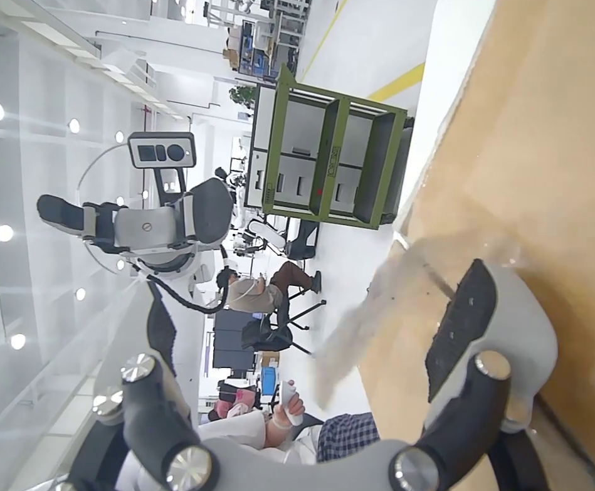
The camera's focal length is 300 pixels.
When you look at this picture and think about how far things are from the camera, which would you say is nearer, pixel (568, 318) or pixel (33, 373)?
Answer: pixel (568, 318)
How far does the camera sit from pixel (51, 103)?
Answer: 4.4m
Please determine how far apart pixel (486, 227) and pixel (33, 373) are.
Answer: 6.1m
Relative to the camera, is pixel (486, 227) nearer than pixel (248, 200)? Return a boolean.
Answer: true
